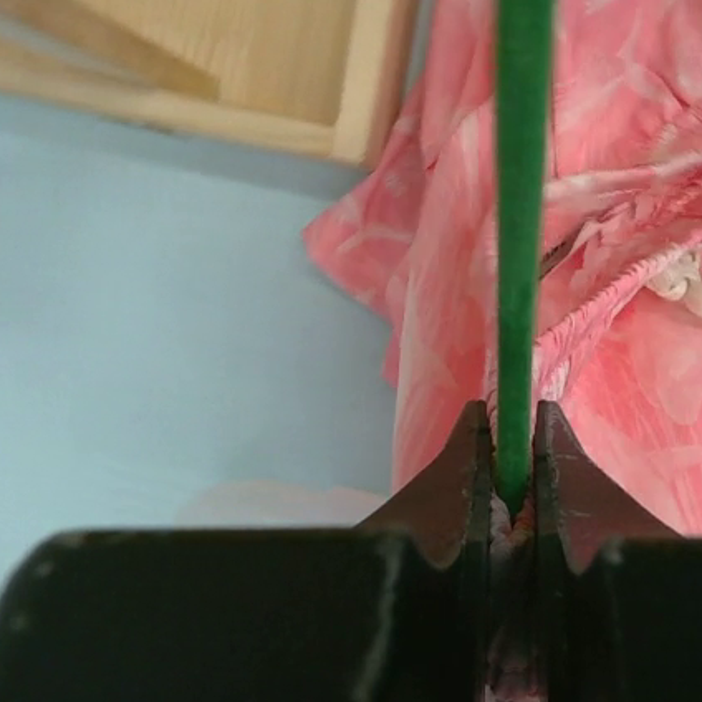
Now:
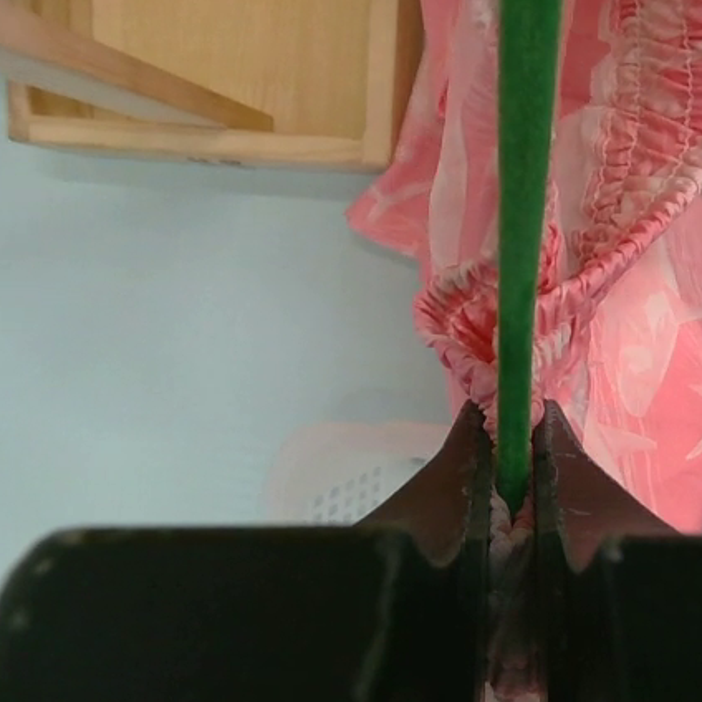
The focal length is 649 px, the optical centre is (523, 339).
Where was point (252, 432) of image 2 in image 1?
[151, 456]
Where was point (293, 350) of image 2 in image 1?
[215, 364]
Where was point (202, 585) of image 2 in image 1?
on the gripper
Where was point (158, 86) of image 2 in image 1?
[67, 21]
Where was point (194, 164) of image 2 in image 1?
[111, 123]
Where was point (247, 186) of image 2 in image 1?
[177, 159]
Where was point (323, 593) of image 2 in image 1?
on the gripper
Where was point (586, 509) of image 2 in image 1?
on the gripper
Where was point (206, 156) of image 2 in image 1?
[127, 118]
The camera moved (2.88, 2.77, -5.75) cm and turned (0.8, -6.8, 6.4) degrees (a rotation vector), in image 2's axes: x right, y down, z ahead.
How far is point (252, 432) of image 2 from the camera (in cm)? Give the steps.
In image 1: (151, 456)
Lens distortion: small
With the camera's turn undone = (151, 456) rotated by (-0.8, 6.8, -6.4) degrees = (261, 493)
Shift in y = 493 − 432 = 61 px
Pixels from centre = 493 − 339 = 154 px
Depth = (focal length × move down − pixels from centre × move ahead) ÷ shift = (649 × 2.77 − 154 × (-5.75)) ÷ 61 = (1797.73 − (-885.5)) ÷ 61 = 2683.23 ÷ 61 = 44.0 cm
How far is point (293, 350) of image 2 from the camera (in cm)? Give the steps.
In image 1: (215, 364)
Lens distortion: small
With the camera's turn undone = (215, 364) rotated by (-0.8, 6.8, -6.4) degrees = (309, 400)
Shift in y = 400 − 350 = 50 px
Pixels from centre = 400 − 339 = 61 px
Depth = (focal length × move down − pixels from centre × move ahead) ÷ shift = (649 × 2.77 − 61 × (-5.75)) ÷ 50 = (1797.73 − (-350.75)) ÷ 50 = 2148.48 ÷ 50 = 43.0 cm
